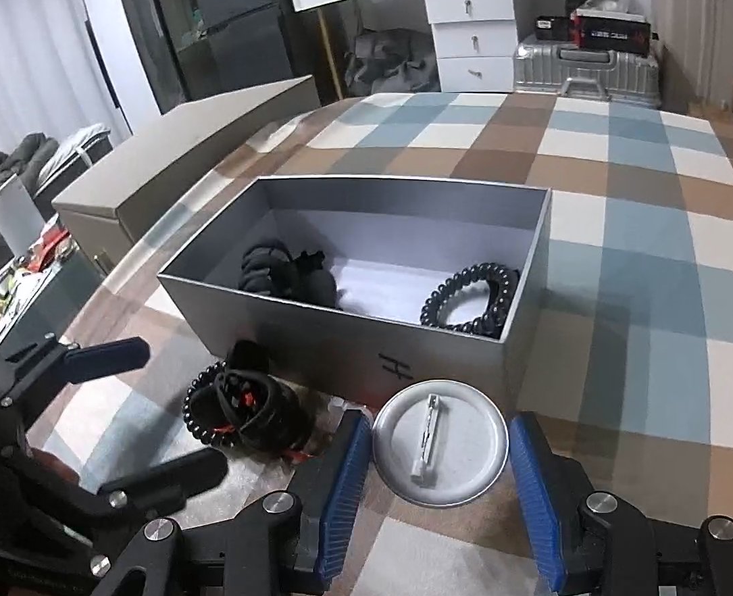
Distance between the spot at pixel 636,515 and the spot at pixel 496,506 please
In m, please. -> 0.090 metres.
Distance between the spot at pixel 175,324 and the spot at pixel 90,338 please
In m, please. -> 0.106 metres.
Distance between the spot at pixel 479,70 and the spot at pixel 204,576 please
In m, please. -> 1.713 metres.
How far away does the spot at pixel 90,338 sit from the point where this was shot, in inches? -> 11.9 inches.
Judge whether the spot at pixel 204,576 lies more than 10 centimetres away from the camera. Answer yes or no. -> No.
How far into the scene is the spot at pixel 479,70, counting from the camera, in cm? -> 141.7 centimetres.
